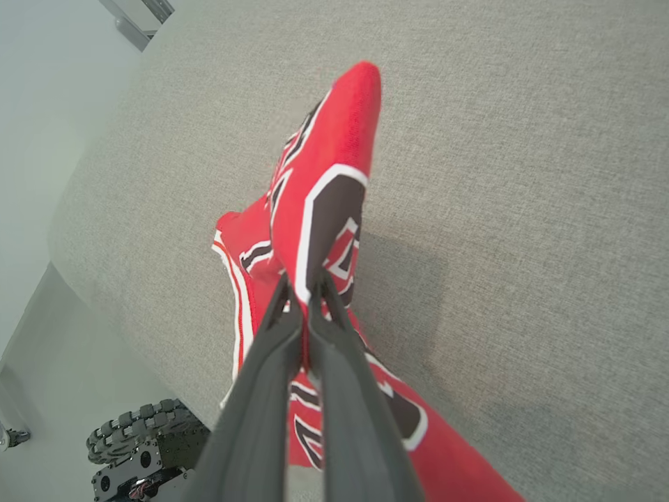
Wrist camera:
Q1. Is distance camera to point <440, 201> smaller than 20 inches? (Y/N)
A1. Y.

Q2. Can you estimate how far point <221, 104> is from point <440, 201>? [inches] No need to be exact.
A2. 11 inches.

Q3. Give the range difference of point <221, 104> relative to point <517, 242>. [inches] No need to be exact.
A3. 6 inches.

